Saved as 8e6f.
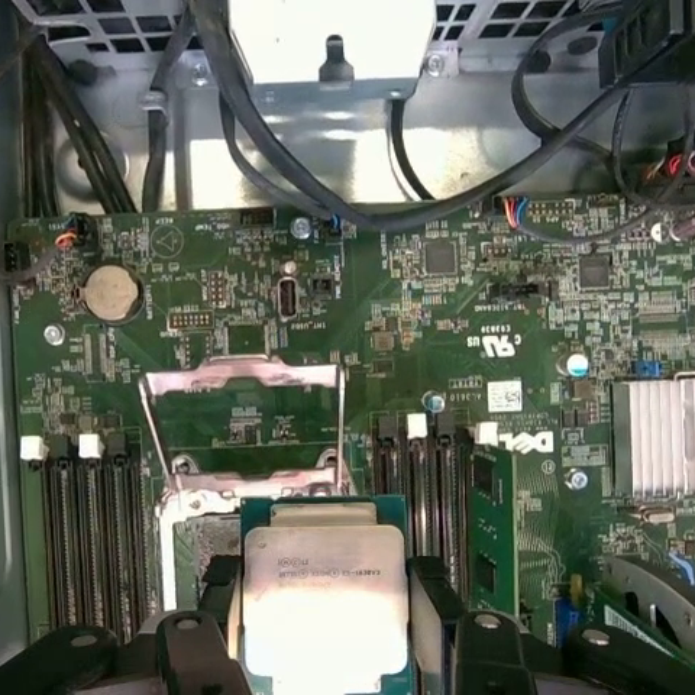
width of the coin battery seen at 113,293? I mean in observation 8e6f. Something like 0.8 inches.
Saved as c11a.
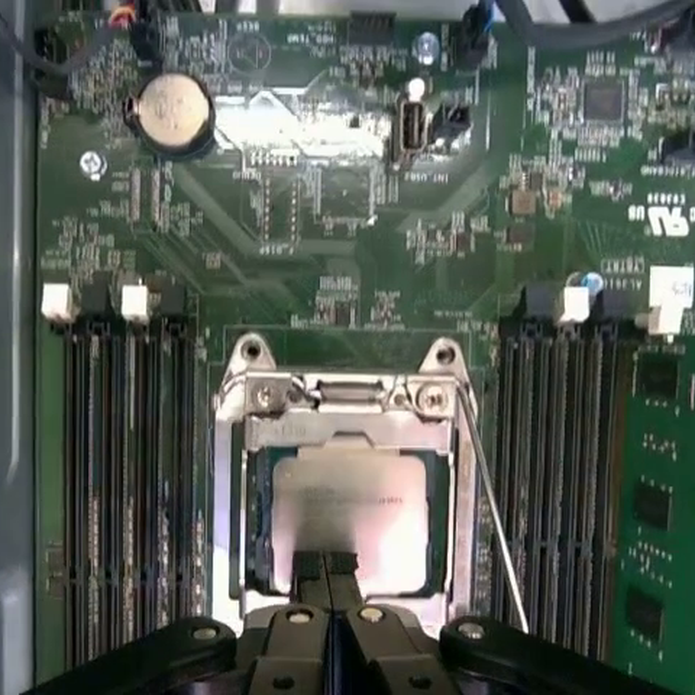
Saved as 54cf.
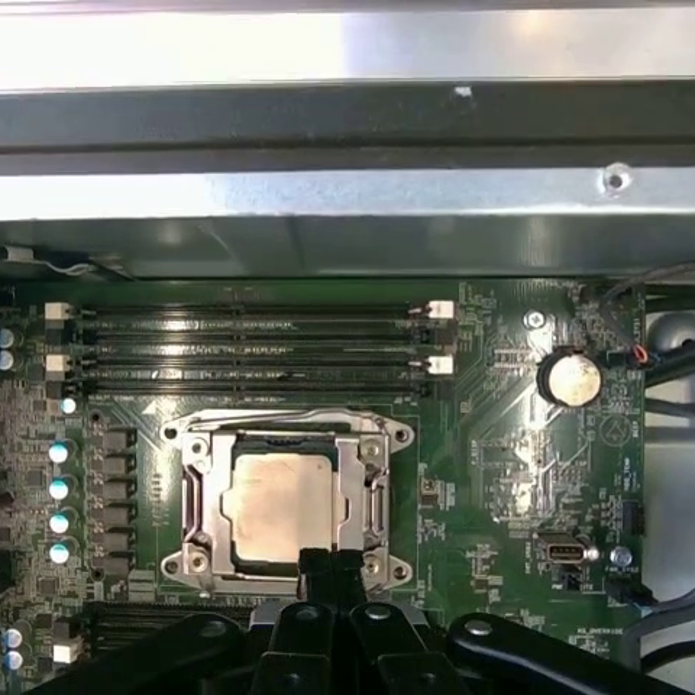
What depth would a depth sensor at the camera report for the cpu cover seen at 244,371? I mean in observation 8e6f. The depth is 8.5 inches.
